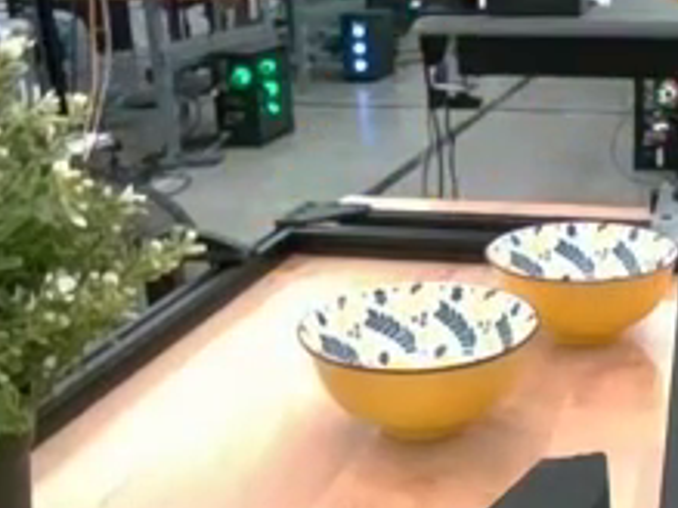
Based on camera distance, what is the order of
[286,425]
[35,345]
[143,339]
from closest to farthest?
[35,345] < [286,425] < [143,339]

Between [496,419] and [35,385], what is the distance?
24.0cm

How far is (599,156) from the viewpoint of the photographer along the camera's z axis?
130.52 inches

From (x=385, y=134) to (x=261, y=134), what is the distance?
50.7 cm

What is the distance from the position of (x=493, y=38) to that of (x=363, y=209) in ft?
1.117

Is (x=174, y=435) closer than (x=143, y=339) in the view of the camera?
Yes

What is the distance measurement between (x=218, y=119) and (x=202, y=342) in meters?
3.650

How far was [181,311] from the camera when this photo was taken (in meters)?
0.677

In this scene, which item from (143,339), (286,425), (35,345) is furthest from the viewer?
(143,339)

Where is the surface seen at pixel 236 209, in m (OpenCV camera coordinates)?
(-0.294, -0.136, 3.267)

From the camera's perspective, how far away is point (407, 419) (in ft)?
1.601

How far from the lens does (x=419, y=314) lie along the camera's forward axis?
0.565 meters

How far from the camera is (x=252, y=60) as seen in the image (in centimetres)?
421.9

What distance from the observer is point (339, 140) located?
405.2 centimetres

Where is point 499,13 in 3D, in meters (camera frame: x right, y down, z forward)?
(0.175, -0.260, 1.088)

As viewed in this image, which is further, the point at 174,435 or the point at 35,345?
the point at 174,435

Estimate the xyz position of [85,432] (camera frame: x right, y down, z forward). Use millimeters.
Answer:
(-125, 91, 553)

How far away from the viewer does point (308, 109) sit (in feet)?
15.109

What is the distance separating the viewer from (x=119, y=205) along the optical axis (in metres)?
0.371

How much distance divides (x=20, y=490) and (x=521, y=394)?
0.823ft

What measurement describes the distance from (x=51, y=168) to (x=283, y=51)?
4094 millimetres

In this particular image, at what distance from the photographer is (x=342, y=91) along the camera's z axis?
15.660ft

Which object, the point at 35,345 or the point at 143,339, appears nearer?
the point at 35,345
